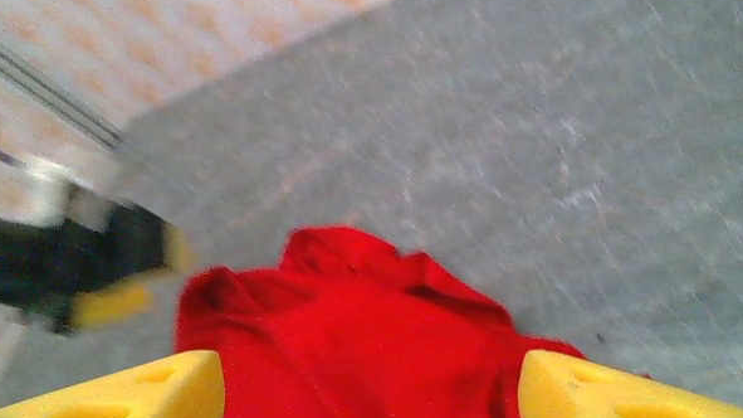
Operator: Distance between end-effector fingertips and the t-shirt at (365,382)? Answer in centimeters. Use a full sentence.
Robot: The distance from the fingertips to the t-shirt at (365,382) is 23.6 cm.
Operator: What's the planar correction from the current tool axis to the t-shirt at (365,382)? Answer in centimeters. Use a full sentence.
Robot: It's 0.3 cm left and 17.5 cm down in the gripper's frame.
